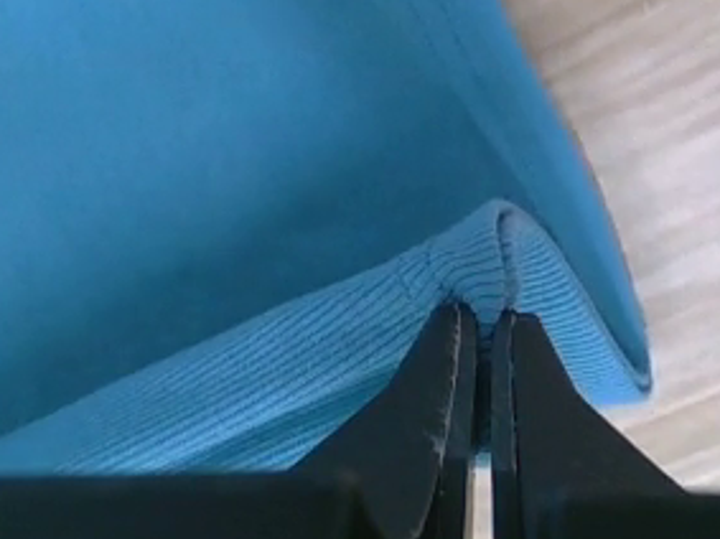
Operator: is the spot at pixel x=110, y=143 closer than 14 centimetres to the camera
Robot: Nope.
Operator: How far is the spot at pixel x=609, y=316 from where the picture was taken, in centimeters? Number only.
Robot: 19.5
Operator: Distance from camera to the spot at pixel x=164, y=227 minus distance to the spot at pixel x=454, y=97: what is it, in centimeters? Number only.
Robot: 3.2
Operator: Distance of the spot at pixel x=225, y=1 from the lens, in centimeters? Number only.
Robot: 19.1
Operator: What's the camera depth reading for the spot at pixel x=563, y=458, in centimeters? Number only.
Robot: 8.7
